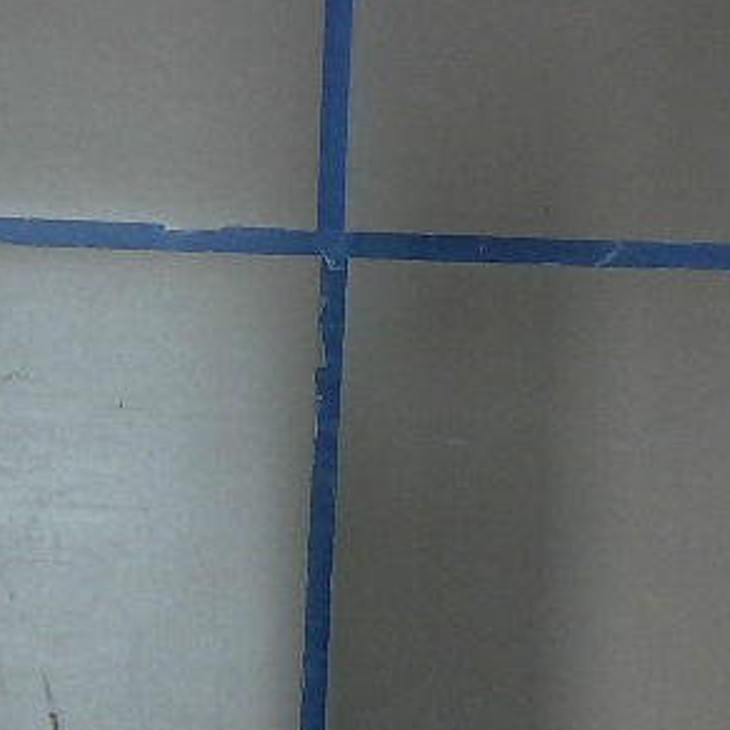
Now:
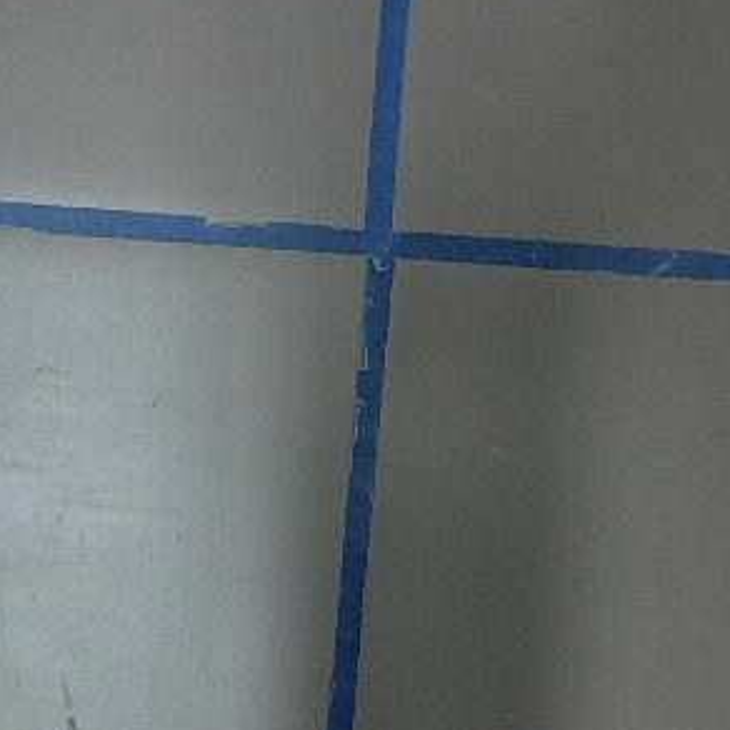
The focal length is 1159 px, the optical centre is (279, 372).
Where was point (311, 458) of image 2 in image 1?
[274, 454]
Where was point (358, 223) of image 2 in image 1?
[311, 225]
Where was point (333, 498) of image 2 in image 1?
[298, 492]
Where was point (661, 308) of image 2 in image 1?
[608, 297]
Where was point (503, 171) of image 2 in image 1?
[450, 169]
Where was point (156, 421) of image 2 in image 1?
[123, 422]
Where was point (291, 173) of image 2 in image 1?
[244, 179]
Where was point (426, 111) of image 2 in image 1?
[372, 114]
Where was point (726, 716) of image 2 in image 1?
[688, 691]
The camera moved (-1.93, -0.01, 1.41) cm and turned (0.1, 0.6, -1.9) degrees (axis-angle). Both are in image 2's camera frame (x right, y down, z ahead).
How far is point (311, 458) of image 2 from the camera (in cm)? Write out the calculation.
Match in image 1: (274, 454)
Lens distortion: small
Corrected for the turn = (274, 454) rotated by (-0.1, -0.6, 1.9) degrees = (259, 456)
Shift in x = 259 − 311 = -52 px
Pixels from centre = 259 − 279 = -20 px
Depth = (focal length × move right − pixels from centre × move ahead) / shift = (1159 × (-1.93) − (-20) × 1.41) / (-52) = (-2236.87 − (-28.2)) / (-52) = -2208.67 / (-52) = 42.5 cm
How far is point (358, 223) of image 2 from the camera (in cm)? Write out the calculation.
Match in image 1: (311, 225)
Lens distortion: small
Corrected for the turn = (311, 225) rotated by (-0.1, -0.6, 1.9) degrees = (304, 228)
Shift in x = 304 − 358 = -54 px
Pixels from centre = 304 − 279 = 25 px
Depth = (focal length × move right − pixels from centre × move ahead) / shift = (1159 × (-1.93) − 25 × 1.41) / (-54) = (-2236.87 − 35.25) / (-54) = -2272.12 / (-54) = 42.1 cm
